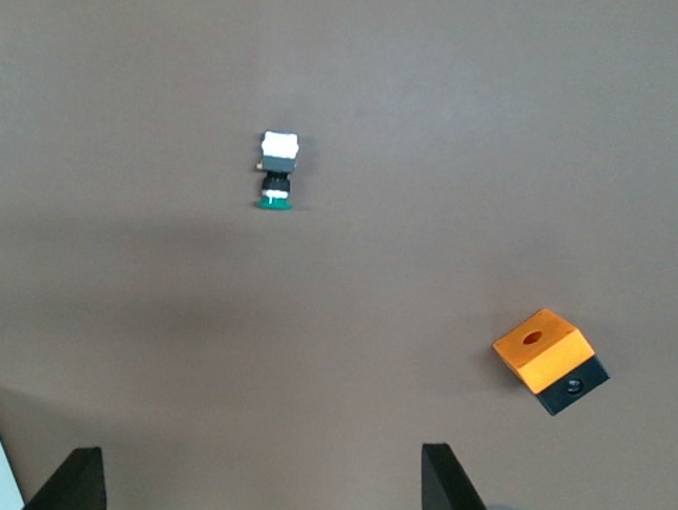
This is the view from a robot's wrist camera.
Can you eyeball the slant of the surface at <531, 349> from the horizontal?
89°

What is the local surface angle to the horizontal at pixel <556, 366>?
1°

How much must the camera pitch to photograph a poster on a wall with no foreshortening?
78°

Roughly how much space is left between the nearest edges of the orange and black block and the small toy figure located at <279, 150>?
26.7 centimetres

